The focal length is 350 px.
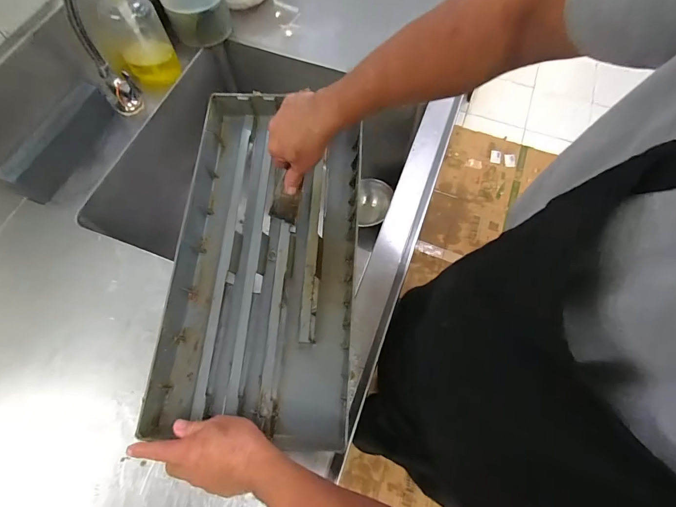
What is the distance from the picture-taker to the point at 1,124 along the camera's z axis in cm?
67.2

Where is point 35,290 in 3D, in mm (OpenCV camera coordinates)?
(-471, 58, 541)

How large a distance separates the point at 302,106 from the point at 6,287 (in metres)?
0.534

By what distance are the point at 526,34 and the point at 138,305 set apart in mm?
607

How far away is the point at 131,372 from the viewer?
518 millimetres

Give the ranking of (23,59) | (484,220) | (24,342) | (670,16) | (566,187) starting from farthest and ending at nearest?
(484,220) > (23,59) > (24,342) > (566,187) > (670,16)

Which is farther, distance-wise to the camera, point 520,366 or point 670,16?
point 520,366

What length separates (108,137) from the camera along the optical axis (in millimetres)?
688

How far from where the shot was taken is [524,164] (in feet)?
5.384

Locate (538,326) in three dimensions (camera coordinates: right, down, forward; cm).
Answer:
(32.6, 11.9, 56.5)

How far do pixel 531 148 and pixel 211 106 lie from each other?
1.589 metres

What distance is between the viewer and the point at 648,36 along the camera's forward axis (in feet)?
0.708

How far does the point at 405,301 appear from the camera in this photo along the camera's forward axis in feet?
2.097

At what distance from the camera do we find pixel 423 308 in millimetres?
634

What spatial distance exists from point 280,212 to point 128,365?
0.324 metres

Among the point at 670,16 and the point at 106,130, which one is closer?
the point at 670,16

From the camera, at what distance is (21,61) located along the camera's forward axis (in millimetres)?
622

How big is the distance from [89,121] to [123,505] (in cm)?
65.3

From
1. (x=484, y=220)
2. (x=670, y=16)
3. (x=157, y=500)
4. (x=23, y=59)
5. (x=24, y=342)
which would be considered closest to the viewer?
(x=670, y=16)

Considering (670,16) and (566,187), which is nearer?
(670,16)

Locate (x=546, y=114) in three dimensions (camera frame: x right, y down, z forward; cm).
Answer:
(95.8, -63.6, 159.0)

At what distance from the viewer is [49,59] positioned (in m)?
0.632

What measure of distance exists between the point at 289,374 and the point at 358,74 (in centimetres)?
40.2
